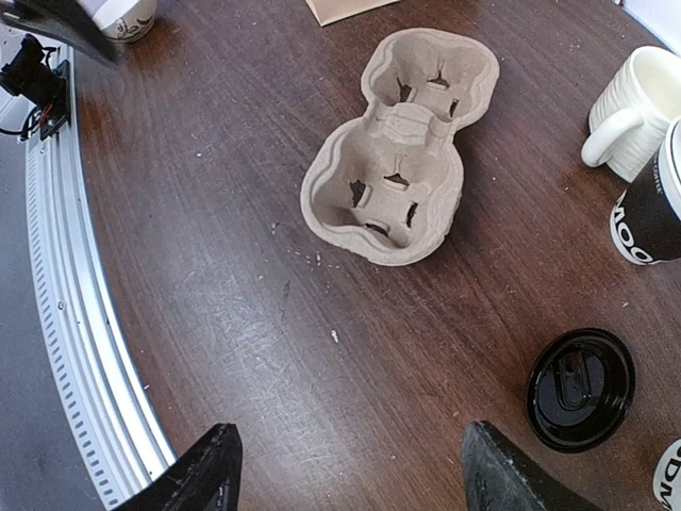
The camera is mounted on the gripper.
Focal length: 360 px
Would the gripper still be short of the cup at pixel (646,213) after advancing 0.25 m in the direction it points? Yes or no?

no

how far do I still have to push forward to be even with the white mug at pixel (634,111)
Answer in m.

Estimated 0.151 m.

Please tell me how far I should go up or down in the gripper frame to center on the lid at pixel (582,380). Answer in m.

The up/down offset of the lid at pixel (582,380) from the tool axis, in the gripper's own frame, is 0.083 m down.

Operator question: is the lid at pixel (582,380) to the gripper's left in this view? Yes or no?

no

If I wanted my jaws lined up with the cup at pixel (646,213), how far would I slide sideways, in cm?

My estimate is 19.9 cm to the right.

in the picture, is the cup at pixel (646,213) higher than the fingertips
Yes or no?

Yes.

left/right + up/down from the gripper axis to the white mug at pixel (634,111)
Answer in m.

It's 0.206 m to the right and 0.105 m up.

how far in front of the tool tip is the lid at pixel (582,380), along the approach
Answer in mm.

95 mm.

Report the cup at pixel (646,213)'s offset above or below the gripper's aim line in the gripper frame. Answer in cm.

In the gripper's own frame, the vertical correction needed to align with the cup at pixel (646,213) is 3.8 cm up.

